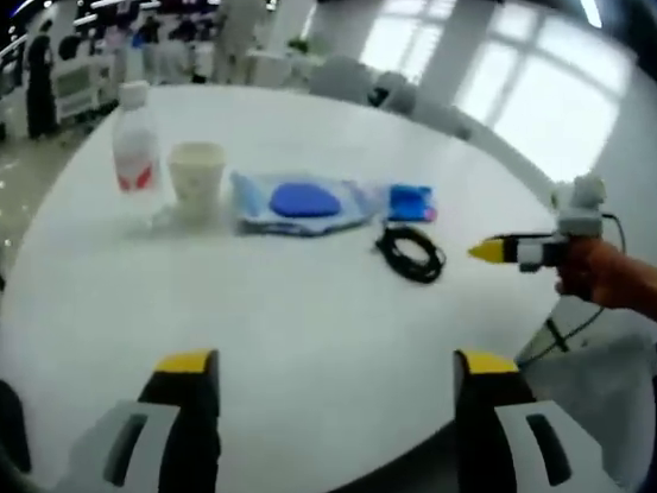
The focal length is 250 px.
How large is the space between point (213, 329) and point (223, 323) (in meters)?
0.01

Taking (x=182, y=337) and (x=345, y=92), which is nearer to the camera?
(x=182, y=337)

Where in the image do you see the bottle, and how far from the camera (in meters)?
(136, 150), 0.182 meters

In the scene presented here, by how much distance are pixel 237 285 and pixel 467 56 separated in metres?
3.39

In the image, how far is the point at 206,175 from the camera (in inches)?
9.92

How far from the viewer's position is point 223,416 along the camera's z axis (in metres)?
0.15

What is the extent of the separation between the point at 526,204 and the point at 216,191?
4.583 feet

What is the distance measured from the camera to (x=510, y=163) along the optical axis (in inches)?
76.31

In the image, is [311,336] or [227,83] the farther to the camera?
[227,83]

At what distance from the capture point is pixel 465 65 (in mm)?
2096

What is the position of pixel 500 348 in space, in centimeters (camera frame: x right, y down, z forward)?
(25.6, 15.2, 28.9)

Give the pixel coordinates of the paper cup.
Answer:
[196,176]

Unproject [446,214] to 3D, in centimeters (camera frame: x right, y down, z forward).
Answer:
(26.4, -7.3, 52.1)

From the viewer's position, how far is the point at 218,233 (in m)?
0.29

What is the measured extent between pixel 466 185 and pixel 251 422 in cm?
85.9

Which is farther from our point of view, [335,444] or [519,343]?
[519,343]

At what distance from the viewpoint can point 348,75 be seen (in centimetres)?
196.6

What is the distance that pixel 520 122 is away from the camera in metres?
1.74

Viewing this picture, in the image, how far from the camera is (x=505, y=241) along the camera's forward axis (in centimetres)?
25.1
